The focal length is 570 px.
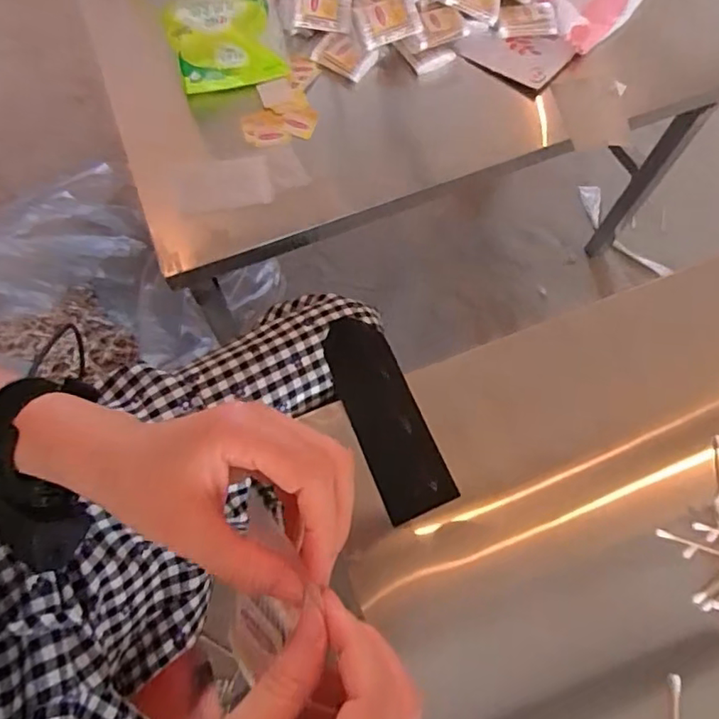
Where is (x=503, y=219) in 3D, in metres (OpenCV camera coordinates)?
(0.273, -0.269, 1.051)

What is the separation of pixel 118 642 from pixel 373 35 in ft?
2.21

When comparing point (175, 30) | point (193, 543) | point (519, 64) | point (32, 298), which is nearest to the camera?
point (193, 543)

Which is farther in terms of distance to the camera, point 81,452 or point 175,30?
point 175,30

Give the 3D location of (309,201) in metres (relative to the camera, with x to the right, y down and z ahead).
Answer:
(-0.054, -0.171, 0.593)

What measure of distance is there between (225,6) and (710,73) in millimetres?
610

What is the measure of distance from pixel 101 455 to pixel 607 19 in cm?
79.2

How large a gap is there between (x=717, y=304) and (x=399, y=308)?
2.009 ft

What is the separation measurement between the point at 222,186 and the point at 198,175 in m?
0.03

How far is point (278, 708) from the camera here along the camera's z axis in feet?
0.73

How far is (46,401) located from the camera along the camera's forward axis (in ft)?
0.99

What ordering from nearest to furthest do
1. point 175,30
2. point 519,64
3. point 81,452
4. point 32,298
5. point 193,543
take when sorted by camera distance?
point 193,543 → point 81,452 → point 175,30 → point 519,64 → point 32,298

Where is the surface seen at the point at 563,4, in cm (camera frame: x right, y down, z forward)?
(27.0, -47.0, 69.8)

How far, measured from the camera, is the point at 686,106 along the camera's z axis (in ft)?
2.21

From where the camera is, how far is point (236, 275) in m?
0.98

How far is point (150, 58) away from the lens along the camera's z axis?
2.419 feet

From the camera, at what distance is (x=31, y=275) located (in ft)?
2.64

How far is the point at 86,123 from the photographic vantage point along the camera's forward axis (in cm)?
131.1

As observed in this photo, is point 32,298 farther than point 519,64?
Yes

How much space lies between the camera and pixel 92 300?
96.3 centimetres

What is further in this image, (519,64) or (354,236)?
(354,236)

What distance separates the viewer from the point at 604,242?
1086 mm

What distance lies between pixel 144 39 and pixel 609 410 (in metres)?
0.81
